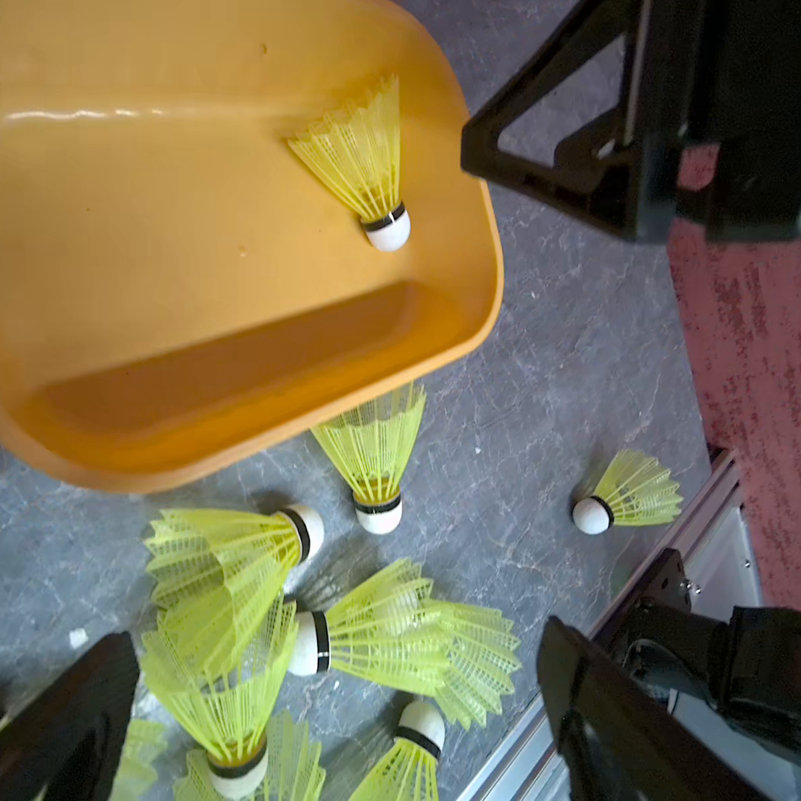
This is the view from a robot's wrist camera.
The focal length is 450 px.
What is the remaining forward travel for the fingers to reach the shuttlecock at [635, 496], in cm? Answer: 23.3
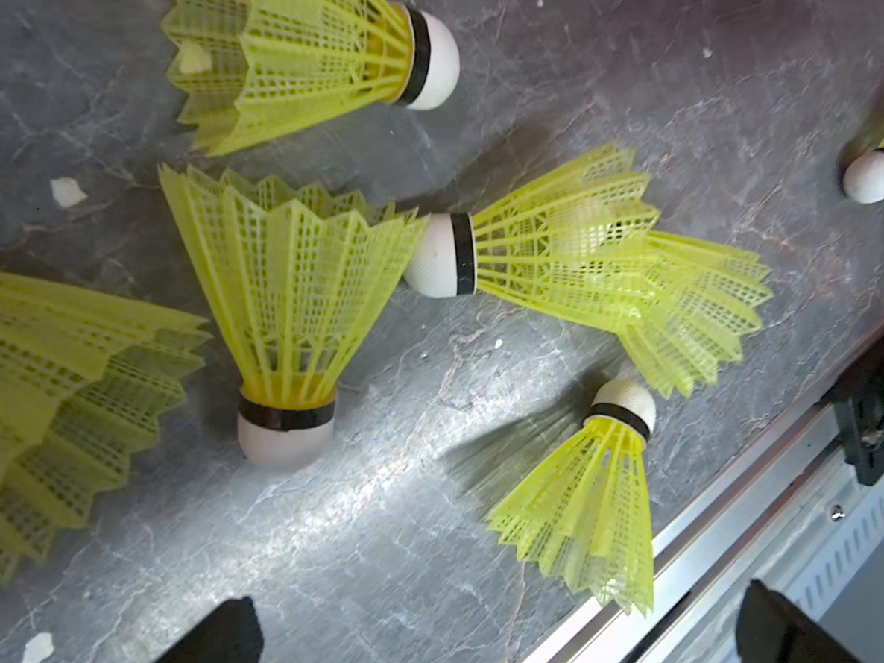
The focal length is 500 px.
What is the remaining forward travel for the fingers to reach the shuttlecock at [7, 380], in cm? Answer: 1.6
